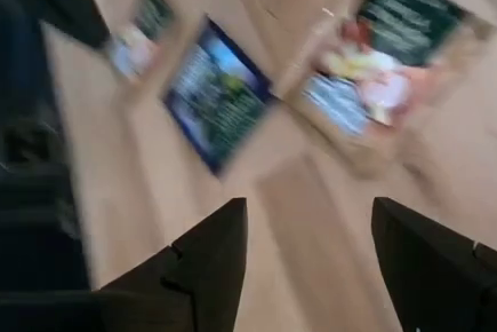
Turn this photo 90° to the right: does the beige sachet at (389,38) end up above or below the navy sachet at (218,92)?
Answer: below
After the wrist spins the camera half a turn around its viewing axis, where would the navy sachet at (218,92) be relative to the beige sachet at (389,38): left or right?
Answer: right
